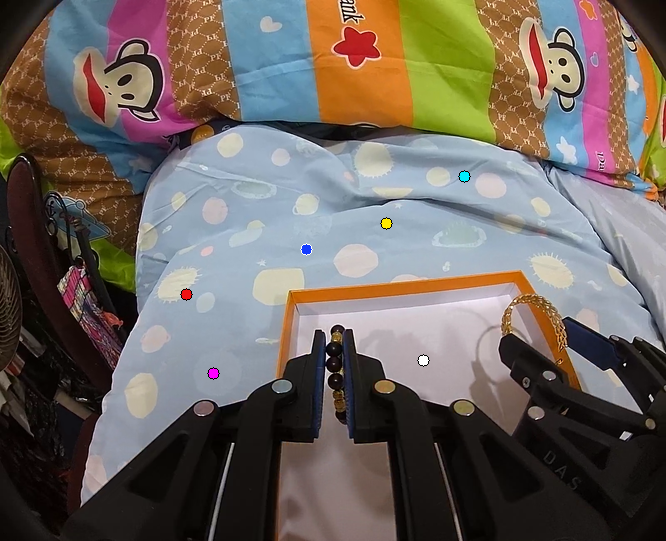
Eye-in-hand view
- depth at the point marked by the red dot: 25 cm
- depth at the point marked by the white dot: 17 cm
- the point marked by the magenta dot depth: 18 cm
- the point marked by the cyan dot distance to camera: 31 cm
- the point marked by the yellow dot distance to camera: 28 cm
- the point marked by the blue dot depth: 27 cm
